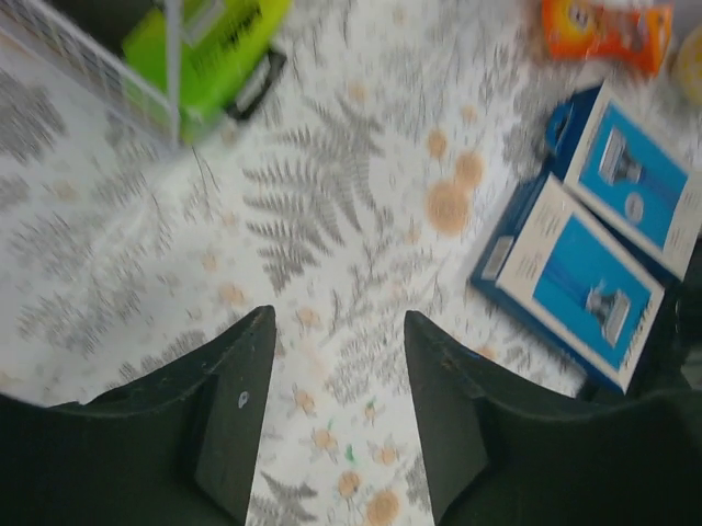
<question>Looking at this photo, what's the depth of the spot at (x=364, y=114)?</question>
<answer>33.8 cm.</answer>
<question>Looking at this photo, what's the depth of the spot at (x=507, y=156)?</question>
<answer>39.3 cm.</answer>
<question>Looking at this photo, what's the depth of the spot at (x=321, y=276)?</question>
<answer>32.4 cm.</answer>
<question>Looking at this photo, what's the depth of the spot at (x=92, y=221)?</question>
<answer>26.6 cm.</answer>
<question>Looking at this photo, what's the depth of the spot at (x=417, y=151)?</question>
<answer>35.6 cm.</answer>
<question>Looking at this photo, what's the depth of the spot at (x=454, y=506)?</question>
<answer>8.6 cm.</answer>
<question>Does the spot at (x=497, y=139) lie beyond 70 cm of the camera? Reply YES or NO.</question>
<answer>NO.</answer>
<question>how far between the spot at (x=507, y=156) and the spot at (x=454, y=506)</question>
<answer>36.5 cm.</answer>
